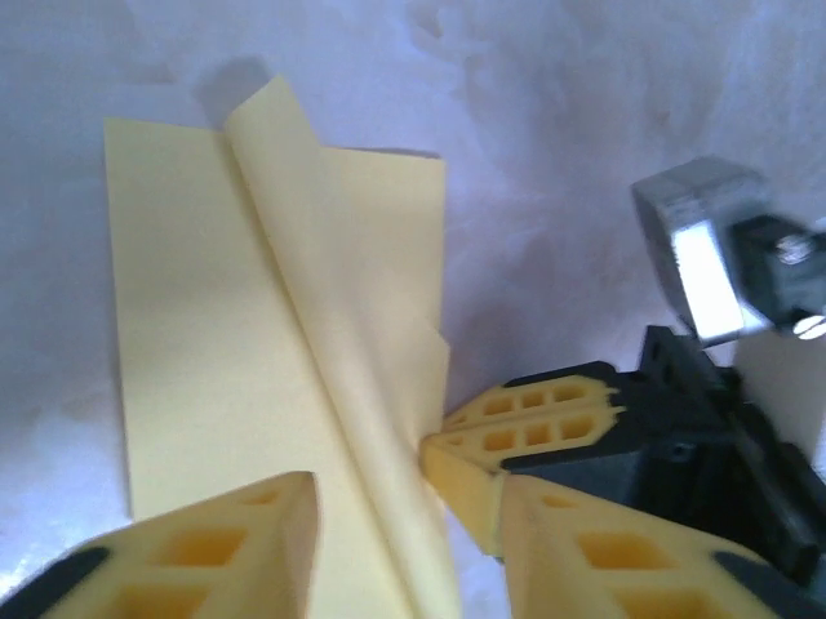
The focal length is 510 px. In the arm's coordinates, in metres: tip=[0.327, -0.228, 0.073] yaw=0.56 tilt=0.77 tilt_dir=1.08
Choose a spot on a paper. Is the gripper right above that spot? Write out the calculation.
Paper: pixel (227, 406)
Where the gripper would land: (268, 420)
Offset right in the picture ≈ -0.012 m
Offset up in the picture ≈ 0.006 m
Picture right, in the arm's axes = (cos(yaw), sin(yaw)) = (cos(0.56), sin(0.56)) = (0.847, 0.531)
Picture up, in the arm's axes = (-sin(yaw), cos(yaw)) = (-0.531, 0.847)
Move = offset right × picture right + offset up × picture up = -0.012 × (0.847, 0.531) + 0.006 × (-0.531, 0.847) = (-0.013, -0.001) m
Target = tip + move = (0.327, -0.228) + (-0.013, -0.001) = (0.314, -0.229) m
Length of the move = √((-0.013)² + (-0.001)²) = 0.013 m
Lined up (within 0.02 m)? 0.013 < 0.02, so yes
